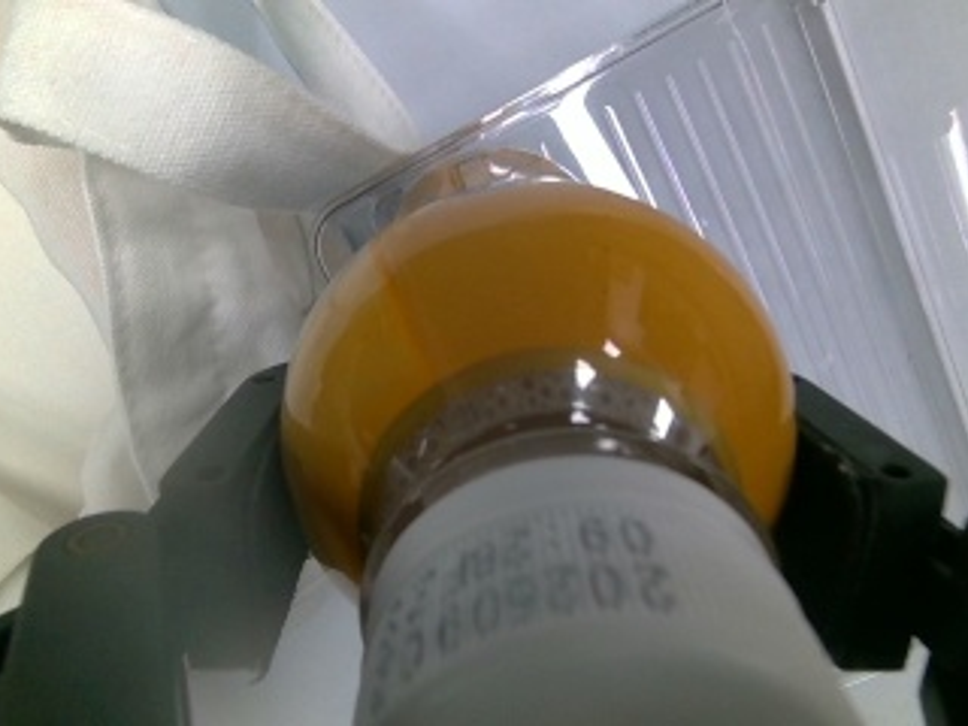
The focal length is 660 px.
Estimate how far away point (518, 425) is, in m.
0.063
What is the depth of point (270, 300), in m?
0.164
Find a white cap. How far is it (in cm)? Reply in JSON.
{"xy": [582, 597], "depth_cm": 4.6}
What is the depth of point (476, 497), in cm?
5.6
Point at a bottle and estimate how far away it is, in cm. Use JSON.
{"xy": [536, 409], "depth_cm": 6.4}
